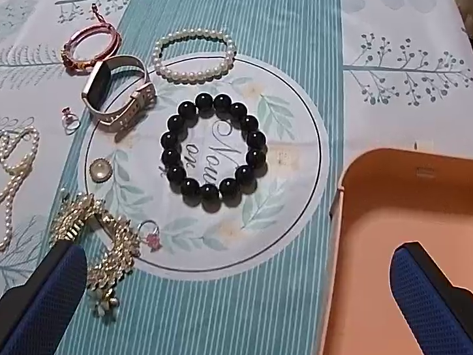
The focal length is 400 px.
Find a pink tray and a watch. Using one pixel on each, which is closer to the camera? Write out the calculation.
Pink tray: at (457, 205), depth ≈ 27.3 cm
Watch: at (95, 94), depth ≈ 34.7 cm
Depths: 27.3 < 34.7
Closer to the camera: pink tray
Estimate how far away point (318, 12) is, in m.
0.386
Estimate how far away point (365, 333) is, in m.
0.239
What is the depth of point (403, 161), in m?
0.261
